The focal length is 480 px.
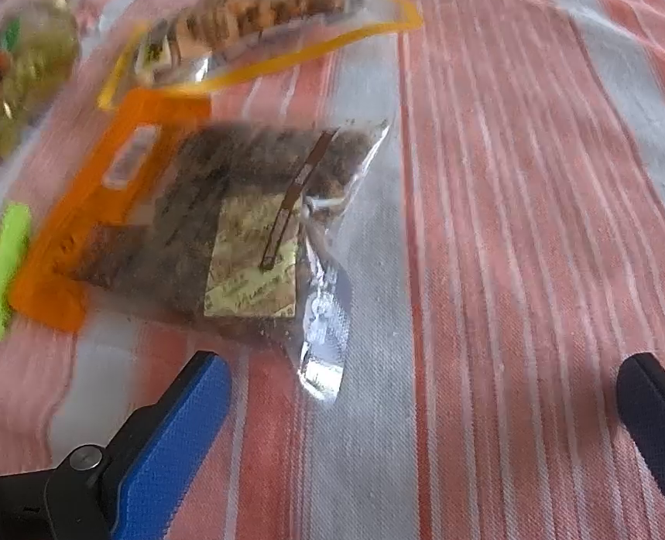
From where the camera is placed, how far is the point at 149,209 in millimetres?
158

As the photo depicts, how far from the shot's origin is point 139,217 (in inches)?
6.25

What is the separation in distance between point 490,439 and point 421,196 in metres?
0.080

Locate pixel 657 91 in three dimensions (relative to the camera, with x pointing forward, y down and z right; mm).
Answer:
(160, -76, 138)

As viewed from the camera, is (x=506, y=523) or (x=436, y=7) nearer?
(x=506, y=523)

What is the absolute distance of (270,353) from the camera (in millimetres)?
133

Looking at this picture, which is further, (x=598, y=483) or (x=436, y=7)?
(x=436, y=7)

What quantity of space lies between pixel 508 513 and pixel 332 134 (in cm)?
12.3

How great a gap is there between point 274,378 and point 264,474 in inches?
1.06

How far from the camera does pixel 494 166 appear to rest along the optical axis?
154 millimetres

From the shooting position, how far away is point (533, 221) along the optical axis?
0.140m

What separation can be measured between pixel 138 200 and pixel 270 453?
0.101 metres

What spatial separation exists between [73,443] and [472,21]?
0.803 feet

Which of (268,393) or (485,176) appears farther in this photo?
(485,176)

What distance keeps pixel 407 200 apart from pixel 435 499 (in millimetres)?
92

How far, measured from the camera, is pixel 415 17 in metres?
0.213

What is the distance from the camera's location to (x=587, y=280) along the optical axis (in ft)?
0.411

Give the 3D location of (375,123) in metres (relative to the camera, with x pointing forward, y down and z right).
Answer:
(0.175, -0.056, 0.015)

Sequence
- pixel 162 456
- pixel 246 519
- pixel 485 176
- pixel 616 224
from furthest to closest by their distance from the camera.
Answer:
pixel 485 176 → pixel 616 224 → pixel 246 519 → pixel 162 456

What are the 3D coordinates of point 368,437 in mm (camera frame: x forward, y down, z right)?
(116, 43, 8)

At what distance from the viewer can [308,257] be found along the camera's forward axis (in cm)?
12.9

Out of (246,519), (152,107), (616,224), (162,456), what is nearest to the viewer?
(162,456)

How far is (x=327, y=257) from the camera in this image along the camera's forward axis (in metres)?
0.137
